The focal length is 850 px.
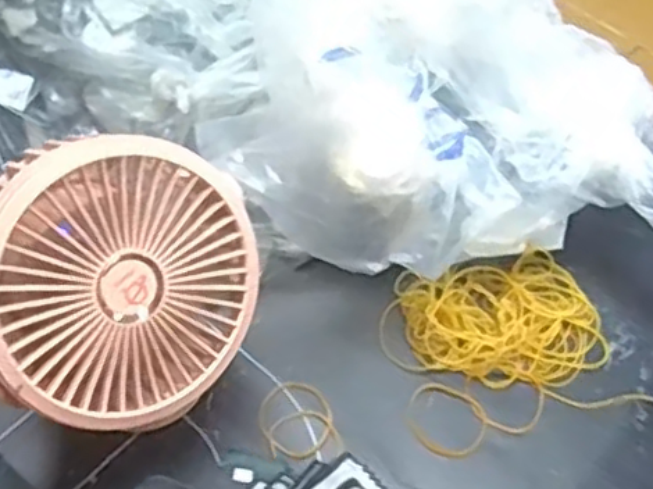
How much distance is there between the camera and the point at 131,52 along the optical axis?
50.7 cm

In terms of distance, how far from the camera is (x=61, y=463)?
0.448 metres

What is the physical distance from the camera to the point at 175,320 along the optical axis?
39.5 centimetres

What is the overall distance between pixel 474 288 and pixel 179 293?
0.190 metres

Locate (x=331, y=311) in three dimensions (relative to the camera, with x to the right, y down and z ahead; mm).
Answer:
(3, 41, 508)

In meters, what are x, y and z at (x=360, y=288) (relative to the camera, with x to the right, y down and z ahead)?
(0.021, 0.027, 0.512)

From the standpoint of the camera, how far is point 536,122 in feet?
1.558

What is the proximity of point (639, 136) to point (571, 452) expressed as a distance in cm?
18.2

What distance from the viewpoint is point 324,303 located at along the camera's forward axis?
51.0 cm

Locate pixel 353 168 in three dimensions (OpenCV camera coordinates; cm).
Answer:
(1.5, -3.9, 46.1)

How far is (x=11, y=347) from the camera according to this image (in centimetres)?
34.8

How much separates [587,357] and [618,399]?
0.098 ft

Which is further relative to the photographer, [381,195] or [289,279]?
[289,279]

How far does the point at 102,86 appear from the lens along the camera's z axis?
50.5cm

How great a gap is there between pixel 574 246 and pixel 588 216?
0.026 metres

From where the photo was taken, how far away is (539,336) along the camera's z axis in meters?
0.485

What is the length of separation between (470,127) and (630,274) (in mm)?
142

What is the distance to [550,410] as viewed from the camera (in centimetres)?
46.9

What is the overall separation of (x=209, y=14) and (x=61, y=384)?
25.5 cm
